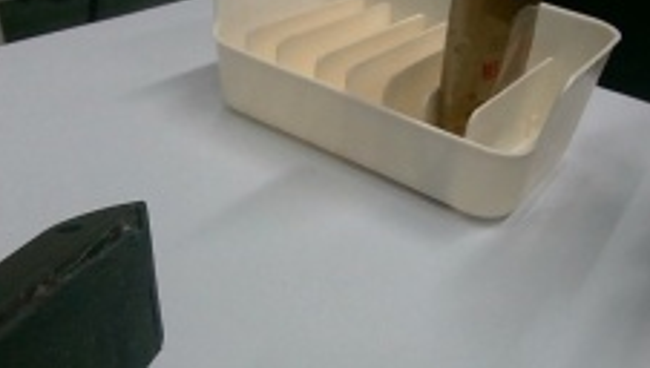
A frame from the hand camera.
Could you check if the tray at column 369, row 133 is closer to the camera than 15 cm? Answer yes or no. no
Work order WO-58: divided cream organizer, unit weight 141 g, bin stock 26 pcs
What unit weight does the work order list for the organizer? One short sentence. The listed unit weight is 141 g.
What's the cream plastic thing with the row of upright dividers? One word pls Tray
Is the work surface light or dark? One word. Light
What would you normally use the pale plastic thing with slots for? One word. Organizing
